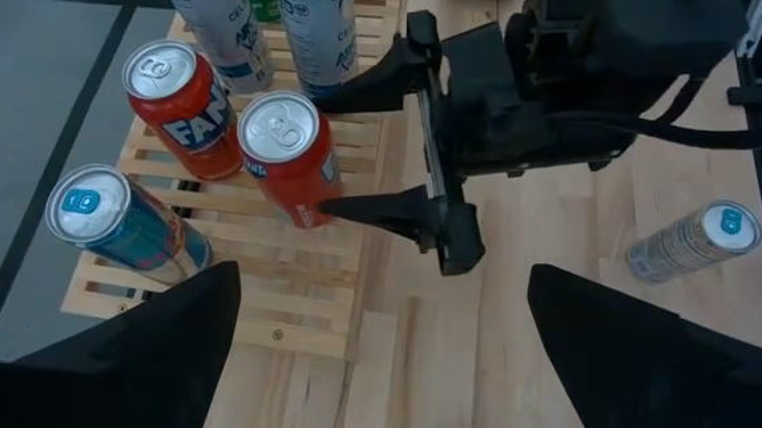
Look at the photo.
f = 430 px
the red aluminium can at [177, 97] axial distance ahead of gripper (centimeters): 21.2
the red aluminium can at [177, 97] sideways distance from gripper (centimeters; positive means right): -13.6
